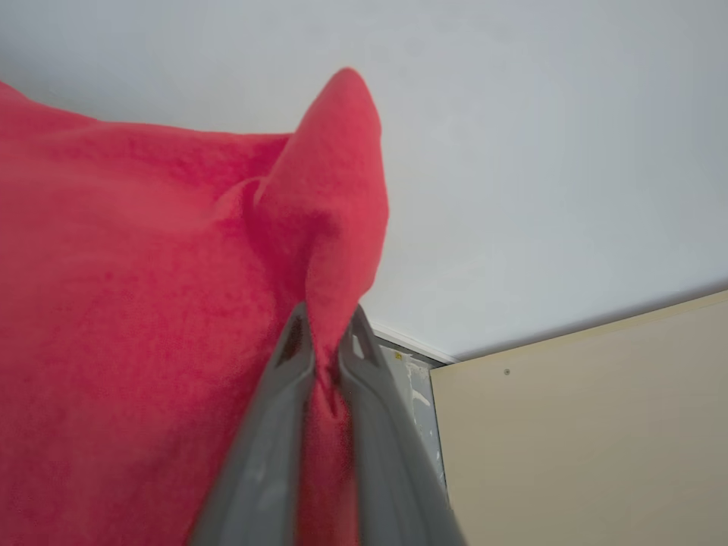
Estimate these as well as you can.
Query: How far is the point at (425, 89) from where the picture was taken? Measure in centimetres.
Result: 36.7 cm
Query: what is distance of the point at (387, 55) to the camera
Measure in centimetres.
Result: 34.2 cm
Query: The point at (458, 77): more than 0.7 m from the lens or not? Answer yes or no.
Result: No
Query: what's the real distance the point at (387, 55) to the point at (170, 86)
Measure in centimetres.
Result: 20.2 cm
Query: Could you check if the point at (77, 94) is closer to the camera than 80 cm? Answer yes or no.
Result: Yes
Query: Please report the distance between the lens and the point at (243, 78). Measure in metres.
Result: 0.348 m
